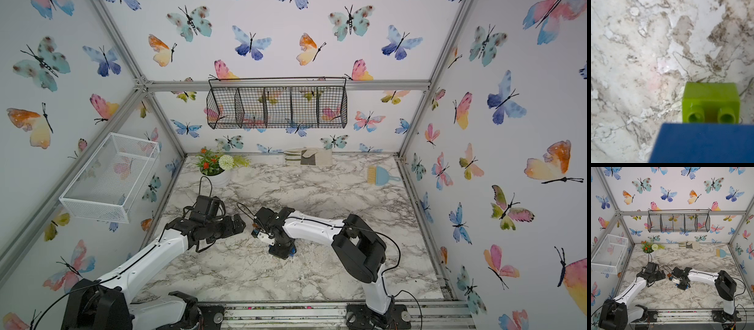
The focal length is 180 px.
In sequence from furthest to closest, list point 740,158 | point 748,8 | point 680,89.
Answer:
point 680,89
point 748,8
point 740,158

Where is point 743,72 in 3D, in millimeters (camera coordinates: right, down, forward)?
(44, -5, 104)

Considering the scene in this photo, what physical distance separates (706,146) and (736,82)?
0.053 meters

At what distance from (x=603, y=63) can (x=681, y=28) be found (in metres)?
0.052

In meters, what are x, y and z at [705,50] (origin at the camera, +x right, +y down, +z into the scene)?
(0.020, -0.017, 0.102)

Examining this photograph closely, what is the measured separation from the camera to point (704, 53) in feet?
0.338

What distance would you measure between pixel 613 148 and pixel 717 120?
3.45 inches

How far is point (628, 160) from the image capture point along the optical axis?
0.150 metres

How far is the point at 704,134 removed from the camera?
72 millimetres

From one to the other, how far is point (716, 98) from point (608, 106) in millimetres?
75

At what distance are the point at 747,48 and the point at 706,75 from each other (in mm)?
29

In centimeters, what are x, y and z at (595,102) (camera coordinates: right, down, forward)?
(-4.9, 1.2, 13.2)

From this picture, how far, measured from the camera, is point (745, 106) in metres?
0.113

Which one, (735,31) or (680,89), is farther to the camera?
(680,89)

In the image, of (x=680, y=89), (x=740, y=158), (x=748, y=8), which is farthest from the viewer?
(x=680, y=89)

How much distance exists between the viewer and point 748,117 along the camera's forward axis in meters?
0.117

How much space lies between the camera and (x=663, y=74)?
0.114 m

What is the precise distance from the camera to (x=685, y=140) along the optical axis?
0.071 meters

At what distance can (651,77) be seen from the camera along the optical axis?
0.116 metres

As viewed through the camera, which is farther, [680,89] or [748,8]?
[680,89]

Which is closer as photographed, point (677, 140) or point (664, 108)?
point (677, 140)

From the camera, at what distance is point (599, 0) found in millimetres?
101
